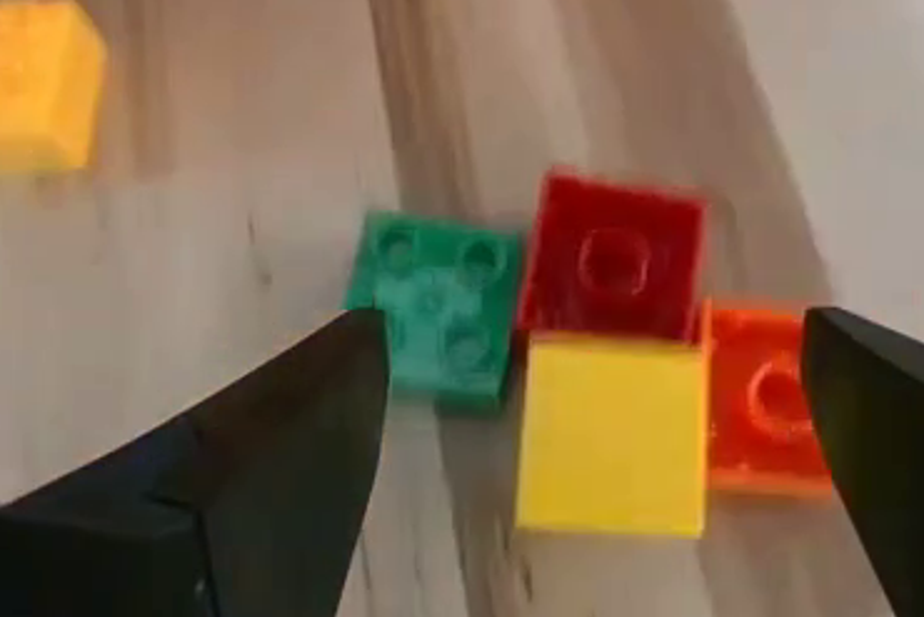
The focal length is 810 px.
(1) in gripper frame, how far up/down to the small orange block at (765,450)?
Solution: 3.4 cm down
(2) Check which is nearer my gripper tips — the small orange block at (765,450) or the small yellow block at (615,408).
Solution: small yellow block
